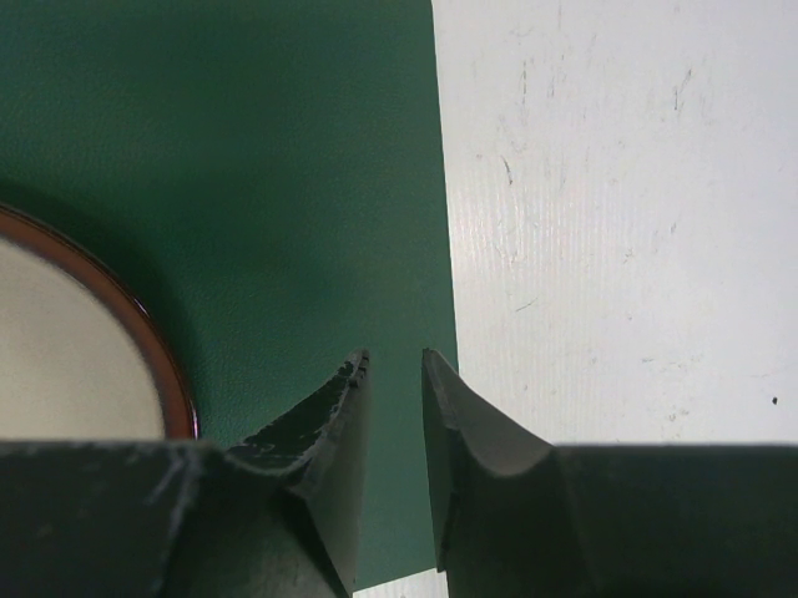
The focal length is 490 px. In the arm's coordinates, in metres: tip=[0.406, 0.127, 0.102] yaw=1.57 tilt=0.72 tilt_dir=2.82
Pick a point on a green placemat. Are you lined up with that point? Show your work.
Green placemat: pixel (240, 152)
Where the gripper would land, going straight down: (352, 306)
Offset right in the image ≈ -0.046 m
Offset up in the image ≈ 0.067 m
Image right, in the arm's axes = (cos(yaw), sin(yaw)) = (cos(1.57), sin(1.57)) = (0.001, 1.000)
Image up, in the arm's axes = (-sin(yaw), cos(yaw)) = (-1.000, 0.001)
Move = offset right × image right + offset up × image up = -0.046 × (0.001, 1.000) + 0.067 × (-1.000, 0.001) = (-0.067, -0.046) m
Target = tip + move = (0.406, 0.127) + (-0.067, -0.046) = (0.339, 0.081) m
Length of the move = √((-0.067)² + (-0.046)²) = 0.081 m
Lined up (within 0.02 m)? 0.081 ≥ 0.02, so no
